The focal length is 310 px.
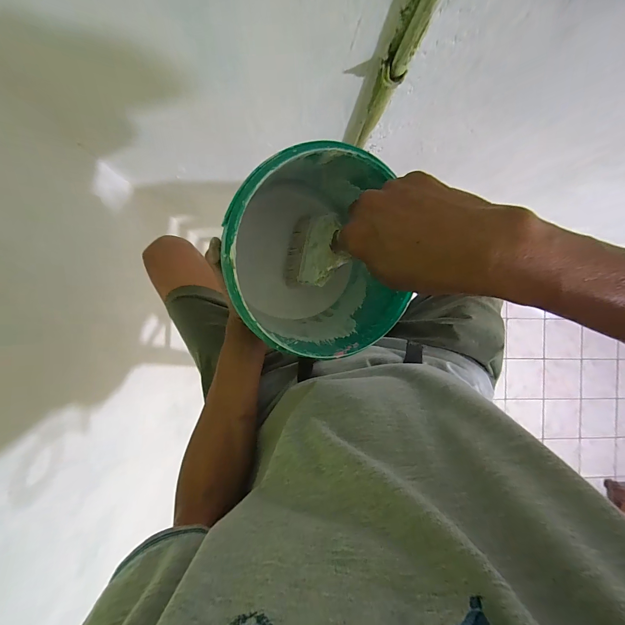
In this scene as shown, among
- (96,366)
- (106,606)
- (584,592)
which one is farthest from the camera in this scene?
(96,366)

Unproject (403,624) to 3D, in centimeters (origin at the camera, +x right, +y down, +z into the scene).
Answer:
(4.6, 15.6, 15.7)

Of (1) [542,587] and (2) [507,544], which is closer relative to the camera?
(1) [542,587]

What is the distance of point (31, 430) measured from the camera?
52.1 cm

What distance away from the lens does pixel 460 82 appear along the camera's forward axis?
399 millimetres

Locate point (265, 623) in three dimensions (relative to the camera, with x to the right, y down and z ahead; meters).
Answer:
(-0.026, 0.168, 0.170)

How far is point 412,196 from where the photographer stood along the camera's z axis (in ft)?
0.643

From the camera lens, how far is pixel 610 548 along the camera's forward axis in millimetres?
161

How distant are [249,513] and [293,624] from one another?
0.288ft

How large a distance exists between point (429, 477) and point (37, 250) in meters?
0.675

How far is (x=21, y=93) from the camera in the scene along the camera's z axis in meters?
0.444

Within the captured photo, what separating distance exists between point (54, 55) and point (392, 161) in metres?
0.560

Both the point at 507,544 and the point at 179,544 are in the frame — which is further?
the point at 179,544

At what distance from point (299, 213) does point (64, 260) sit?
520 mm

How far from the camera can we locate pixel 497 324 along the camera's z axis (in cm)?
45.2

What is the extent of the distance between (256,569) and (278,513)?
0.045 m

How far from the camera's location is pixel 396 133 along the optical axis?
521 mm

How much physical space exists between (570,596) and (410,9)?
1.501ft

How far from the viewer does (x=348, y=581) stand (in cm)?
18.4

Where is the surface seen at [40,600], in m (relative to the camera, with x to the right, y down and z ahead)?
(-0.474, 0.501, 0.546)

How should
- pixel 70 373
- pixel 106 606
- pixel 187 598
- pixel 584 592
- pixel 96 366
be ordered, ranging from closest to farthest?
pixel 584 592 → pixel 187 598 → pixel 106 606 → pixel 70 373 → pixel 96 366

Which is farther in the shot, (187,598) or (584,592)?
(187,598)

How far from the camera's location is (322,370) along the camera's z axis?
411 mm
